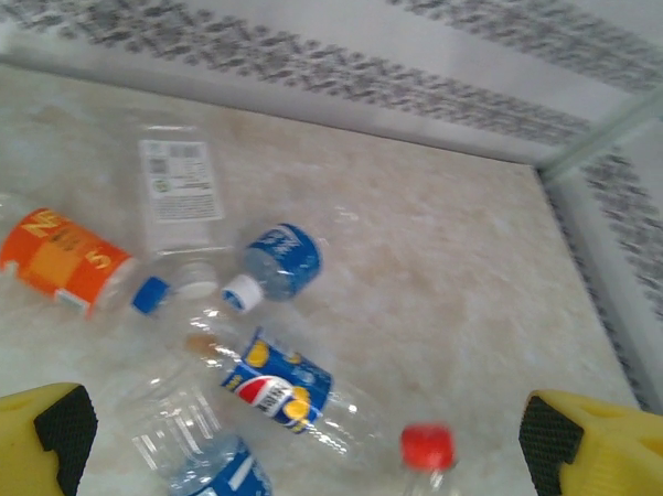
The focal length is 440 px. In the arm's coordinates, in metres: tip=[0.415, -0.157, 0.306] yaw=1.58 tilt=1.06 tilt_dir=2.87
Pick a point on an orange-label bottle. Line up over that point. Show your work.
Orange-label bottle: pixel (61, 258)
Where the gripper would land: (128, 475)
Error right in the image ≈ -0.081 m
Error up in the image ≈ 0.132 m
Image right, in the arm's axes = (cos(yaw), sin(yaw)) = (cos(1.58), sin(1.58)) = (-0.009, 1.000)
Image up, in the arm's axes = (-sin(yaw), cos(yaw)) = (-1.000, -0.009)
Move = error right × image right + error up × image up = -0.081 × (-0.009, 1.000) + 0.132 × (-1.000, -0.009) = (-0.131, -0.082) m
New position = tip + move = (0.415, -0.157) + (-0.131, -0.082) = (0.284, -0.239) m
Length of the move = √((-0.131)² + (-0.082)²) = 0.155 m
Lined up before moving (within 0.02 m)? 0.155 ≥ 0.02, so no
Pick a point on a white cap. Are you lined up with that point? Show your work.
White cap: pixel (242, 293)
Where the gripper would land: (128, 475)
Error right in the image ≈ 0.058 m
Error up in the image ≈ 0.139 m
Image right, in the arm's axes = (cos(yaw), sin(yaw)) = (cos(1.58), sin(1.58)) = (-0.009, 1.000)
Image up, in the arm's axes = (-sin(yaw), cos(yaw)) = (-1.000, -0.009)
Move = error right × image right + error up × image up = 0.058 × (-0.009, 1.000) + 0.139 × (-1.000, -0.009) = (-0.140, 0.057) m
New position = tip + move = (0.415, -0.157) + (-0.140, 0.057) = (0.275, -0.100) m
Length of the move = √((-0.140)² + 0.057²) = 0.151 m
Lined up (within 0.02 m)? 0.151 ≥ 0.02, so no
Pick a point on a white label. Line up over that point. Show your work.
White label: pixel (179, 172)
Where the gripper would land: (128, 475)
Error right in the image ≈ -0.013 m (as if seen from straight overhead; perspective puts the point's pixel right of the landing spot)
Error up in the image ≈ 0.240 m
Image right, in the arm's axes = (cos(yaw), sin(yaw)) = (cos(1.58), sin(1.58)) = (-0.009, 1.000)
Image up, in the arm's axes = (-sin(yaw), cos(yaw)) = (-1.000, -0.009)
Move = error right × image right + error up × image up = -0.013 × (-0.009, 1.000) + 0.240 × (-1.000, -0.009) = (-0.240, -0.015) m
New position = tip + move = (0.415, -0.157) + (-0.240, -0.015) = (0.175, -0.172) m
Length of the move = √((-0.240)² + (-0.015)²) = 0.240 m
Lined up before moving (within 0.02 m)? 0.240 ≥ 0.02, so no
